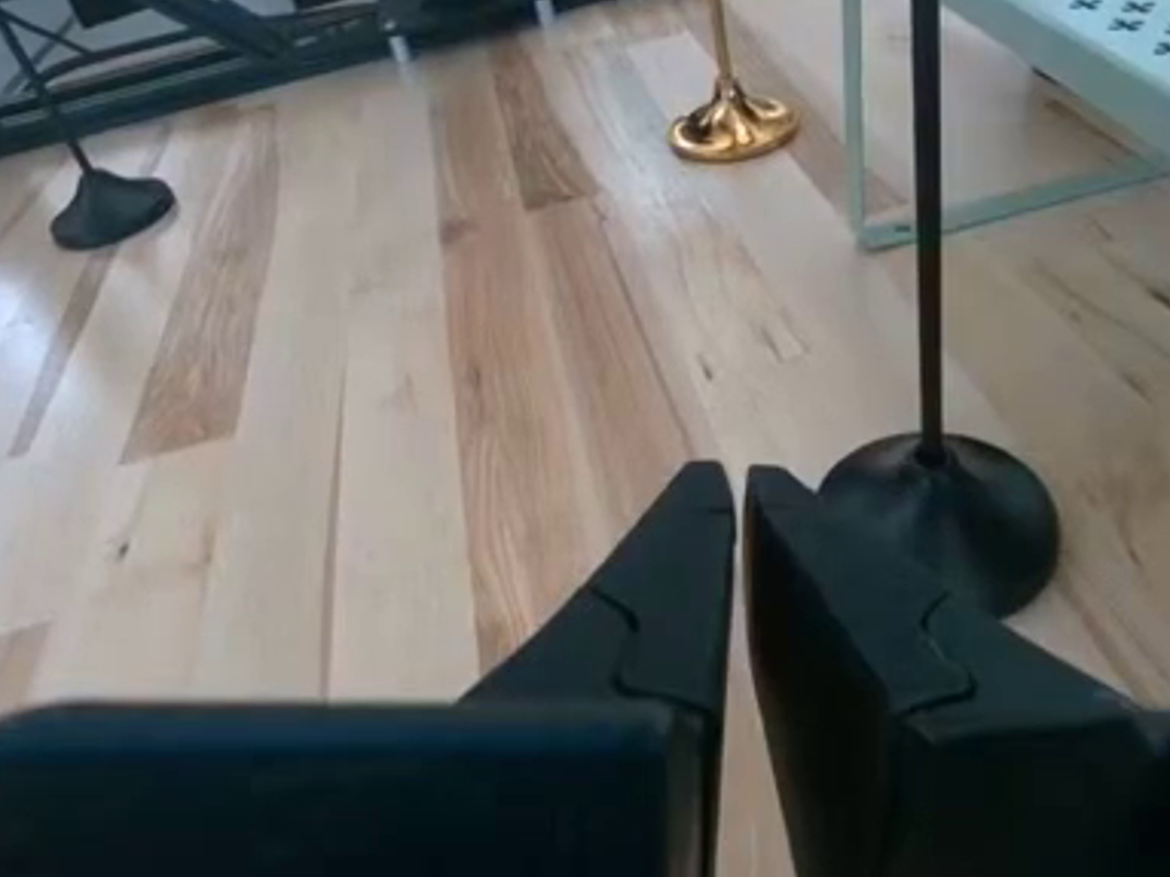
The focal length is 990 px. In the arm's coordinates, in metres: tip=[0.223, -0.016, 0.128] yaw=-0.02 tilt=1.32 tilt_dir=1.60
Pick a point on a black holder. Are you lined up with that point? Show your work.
Black holder: at (936, 493)
Spot straight below the gripper: below the image
Offset right in the image ≈ 0.048 m
Offset up in the image ≈ 0.113 m
Image right, in the arm's axes = (cos(yaw), sin(yaw)) = (cos(-0.02), sin(-0.02)) = (1.000, -0.020)
Image up, in the arm's axes = (-sin(yaw), cos(yaw)) = (0.020, 1.000)
Move = offset right × image right + offset up × image up = 0.048 × (1.000, -0.020) + 0.113 × (0.020, 1.000) = (0.050, 0.112) m
New position = tip + move = (0.223, -0.016) + (0.050, 0.112) = (0.273, 0.096) m
Distance to move = √(0.050² + 0.112²) = 0.123 m
Lined up (within 0.02 m)? 0.123 ≥ 0.02, so no
